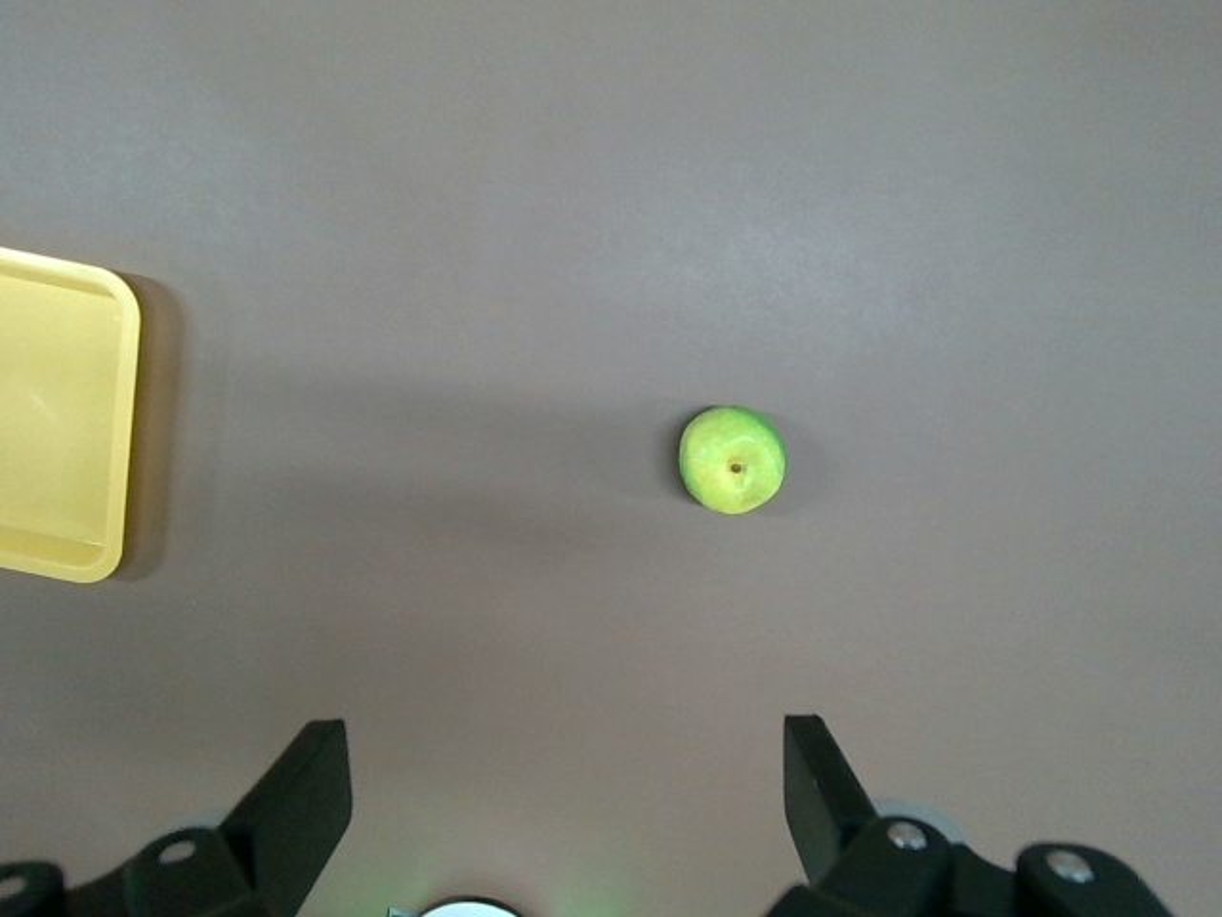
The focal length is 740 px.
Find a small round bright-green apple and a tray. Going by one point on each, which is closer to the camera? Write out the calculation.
Small round bright-green apple: pixel (732, 453), depth ≈ 54.0 cm
Tray: pixel (69, 316), depth ≈ 60.2 cm
Comparison: 54.0 < 60.2
Closer to the camera: small round bright-green apple
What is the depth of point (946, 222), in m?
0.562
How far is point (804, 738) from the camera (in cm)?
13.6
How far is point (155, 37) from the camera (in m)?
0.566
